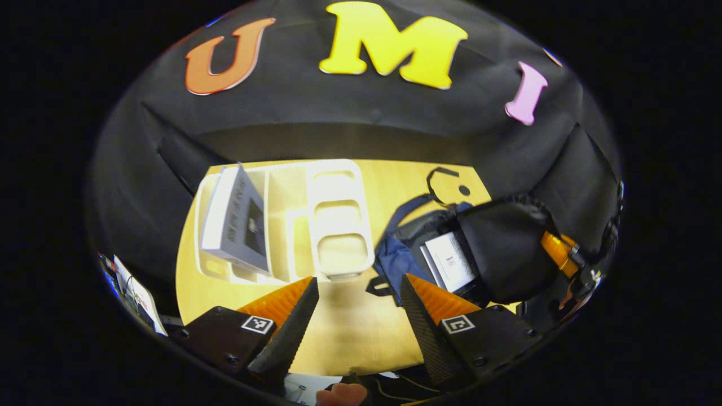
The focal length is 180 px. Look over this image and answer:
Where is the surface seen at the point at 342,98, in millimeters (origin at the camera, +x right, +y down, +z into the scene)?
(-45, -306, 374)

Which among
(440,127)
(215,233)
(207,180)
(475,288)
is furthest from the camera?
(440,127)

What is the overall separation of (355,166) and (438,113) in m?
0.337

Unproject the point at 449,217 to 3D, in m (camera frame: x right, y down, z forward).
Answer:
(0.215, 0.033, 0.395)

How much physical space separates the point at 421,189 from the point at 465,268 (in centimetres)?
30.6

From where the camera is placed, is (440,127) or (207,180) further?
(440,127)

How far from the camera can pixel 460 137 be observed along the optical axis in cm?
48.1

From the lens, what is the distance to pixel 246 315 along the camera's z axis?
6.3 cm

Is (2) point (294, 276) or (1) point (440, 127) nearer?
(2) point (294, 276)

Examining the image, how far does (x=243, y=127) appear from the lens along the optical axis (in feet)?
1.320

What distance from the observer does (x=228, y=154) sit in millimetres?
481

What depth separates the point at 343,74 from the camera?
12.32 inches

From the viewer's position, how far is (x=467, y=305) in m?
0.081

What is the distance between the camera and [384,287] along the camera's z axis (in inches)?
14.62

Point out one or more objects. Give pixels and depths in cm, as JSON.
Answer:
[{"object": "white bookshelf", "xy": [338, 220], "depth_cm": 29.1}, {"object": "blue schoolbag", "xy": [397, 261], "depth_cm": 38.0}, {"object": "white book", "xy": [451, 261], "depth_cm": 37.0}, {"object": "wooden table", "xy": [349, 332], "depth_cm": 30.4}, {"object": "grey book", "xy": [239, 222], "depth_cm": 22.8}]

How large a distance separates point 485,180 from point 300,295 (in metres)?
0.709

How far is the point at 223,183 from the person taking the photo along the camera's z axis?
211mm

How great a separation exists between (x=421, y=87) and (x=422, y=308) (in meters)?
0.499
